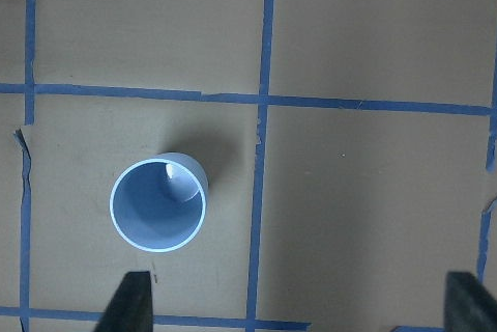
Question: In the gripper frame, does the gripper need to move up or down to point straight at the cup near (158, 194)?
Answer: down

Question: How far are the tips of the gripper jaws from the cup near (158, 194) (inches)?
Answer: 14.2 in

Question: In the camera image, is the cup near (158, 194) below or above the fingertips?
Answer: above

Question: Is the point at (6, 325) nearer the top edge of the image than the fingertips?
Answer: no

